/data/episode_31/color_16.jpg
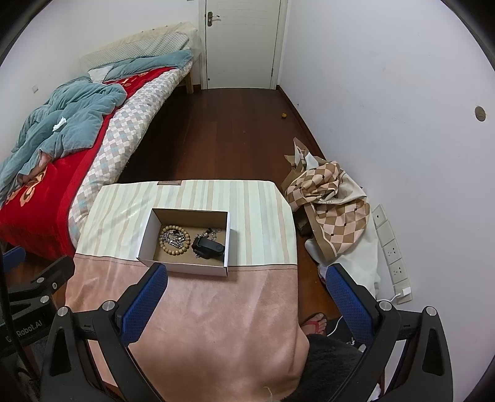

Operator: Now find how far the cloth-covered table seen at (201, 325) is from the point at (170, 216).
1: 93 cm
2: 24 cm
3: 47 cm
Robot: 2
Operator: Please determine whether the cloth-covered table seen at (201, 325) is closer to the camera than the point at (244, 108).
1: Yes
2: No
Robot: 1
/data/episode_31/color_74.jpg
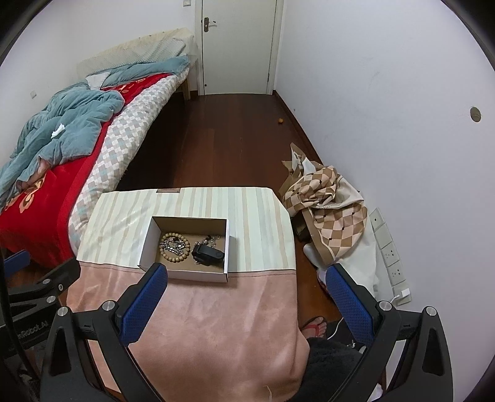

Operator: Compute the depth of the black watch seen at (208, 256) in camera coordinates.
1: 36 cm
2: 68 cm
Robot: 1
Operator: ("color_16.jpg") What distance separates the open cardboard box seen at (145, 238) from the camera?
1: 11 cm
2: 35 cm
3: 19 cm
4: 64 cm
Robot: 2
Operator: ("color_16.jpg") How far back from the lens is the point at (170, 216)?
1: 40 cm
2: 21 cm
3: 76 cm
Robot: 1
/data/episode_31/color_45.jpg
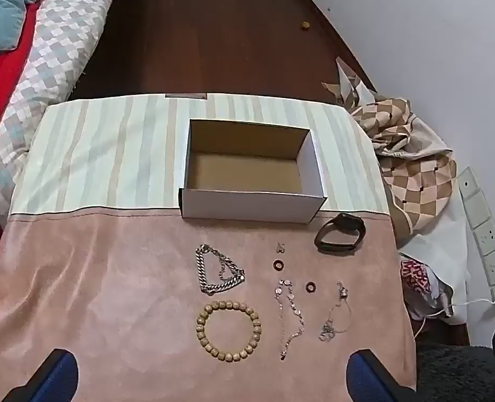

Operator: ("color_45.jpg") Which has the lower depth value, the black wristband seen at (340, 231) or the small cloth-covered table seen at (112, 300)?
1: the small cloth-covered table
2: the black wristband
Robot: 1
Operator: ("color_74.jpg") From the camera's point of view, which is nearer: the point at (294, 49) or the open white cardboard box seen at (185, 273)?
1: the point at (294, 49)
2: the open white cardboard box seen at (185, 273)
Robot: 2
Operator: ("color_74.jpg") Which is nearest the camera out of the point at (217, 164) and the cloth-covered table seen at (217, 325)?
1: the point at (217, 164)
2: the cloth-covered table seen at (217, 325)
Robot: 2
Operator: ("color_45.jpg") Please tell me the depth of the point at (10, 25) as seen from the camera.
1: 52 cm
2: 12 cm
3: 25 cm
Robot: 1
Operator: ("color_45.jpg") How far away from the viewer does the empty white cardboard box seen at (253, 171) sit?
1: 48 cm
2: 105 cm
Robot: 1
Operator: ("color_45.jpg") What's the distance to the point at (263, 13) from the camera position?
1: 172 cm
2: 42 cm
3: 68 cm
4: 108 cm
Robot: 1
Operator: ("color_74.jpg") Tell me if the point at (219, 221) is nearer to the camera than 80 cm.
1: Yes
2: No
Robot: 1
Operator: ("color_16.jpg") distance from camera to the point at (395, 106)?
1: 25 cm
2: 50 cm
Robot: 2
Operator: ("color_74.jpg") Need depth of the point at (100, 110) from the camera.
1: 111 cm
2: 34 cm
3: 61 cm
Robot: 3
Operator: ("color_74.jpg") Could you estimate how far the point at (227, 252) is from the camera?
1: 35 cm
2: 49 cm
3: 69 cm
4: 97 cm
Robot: 1
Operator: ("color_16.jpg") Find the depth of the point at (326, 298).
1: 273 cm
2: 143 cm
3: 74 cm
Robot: 3
